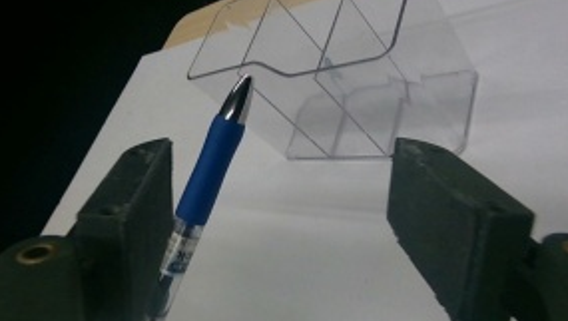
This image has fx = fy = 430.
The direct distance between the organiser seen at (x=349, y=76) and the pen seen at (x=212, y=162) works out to 89 millimetres.
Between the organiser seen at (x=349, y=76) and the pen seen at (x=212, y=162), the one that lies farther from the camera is the organiser.
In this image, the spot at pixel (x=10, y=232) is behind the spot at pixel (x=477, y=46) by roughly 777 millimetres.
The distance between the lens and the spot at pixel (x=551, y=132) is 216 millimetres.
